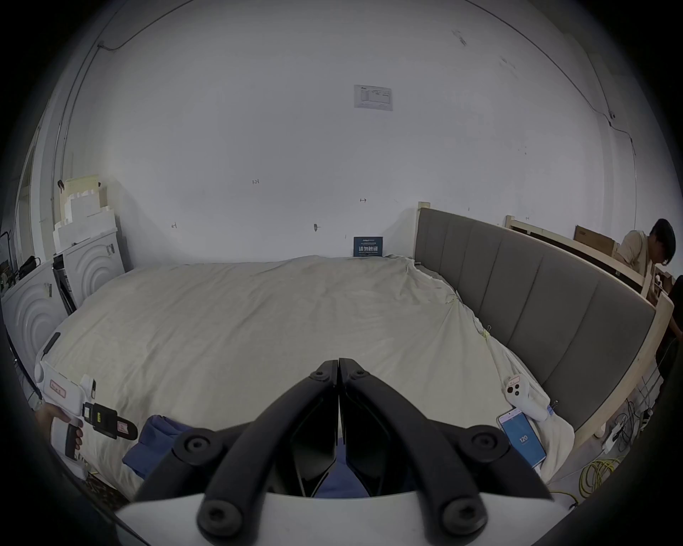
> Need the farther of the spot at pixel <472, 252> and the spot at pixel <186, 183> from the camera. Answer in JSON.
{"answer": "spot at pixel <186, 183>"}
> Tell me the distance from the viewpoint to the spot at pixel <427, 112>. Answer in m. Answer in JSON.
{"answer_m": 0.900}
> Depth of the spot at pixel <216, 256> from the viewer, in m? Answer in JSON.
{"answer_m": 1.134}
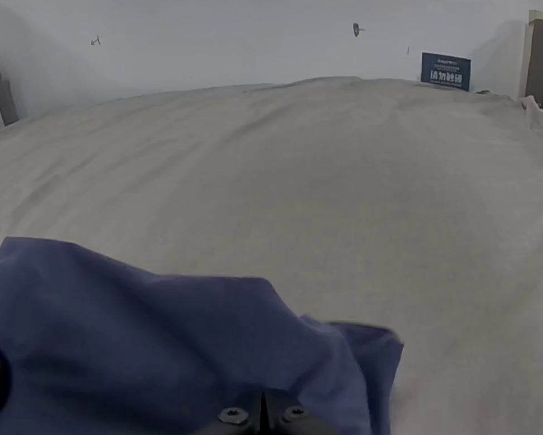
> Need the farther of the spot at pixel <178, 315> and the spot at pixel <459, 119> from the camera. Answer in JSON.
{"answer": "spot at pixel <459, 119>"}
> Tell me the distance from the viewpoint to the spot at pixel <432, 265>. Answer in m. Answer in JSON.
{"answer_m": 0.209}
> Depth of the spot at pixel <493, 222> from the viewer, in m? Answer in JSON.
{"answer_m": 0.243}
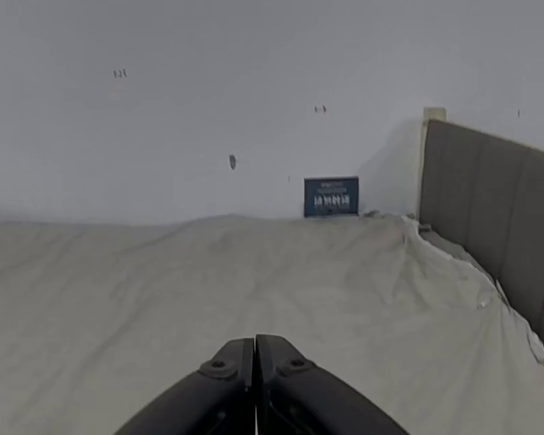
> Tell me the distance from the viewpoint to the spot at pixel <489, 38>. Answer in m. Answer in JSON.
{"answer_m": 1.098}
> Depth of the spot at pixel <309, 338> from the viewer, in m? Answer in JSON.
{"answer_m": 0.646}
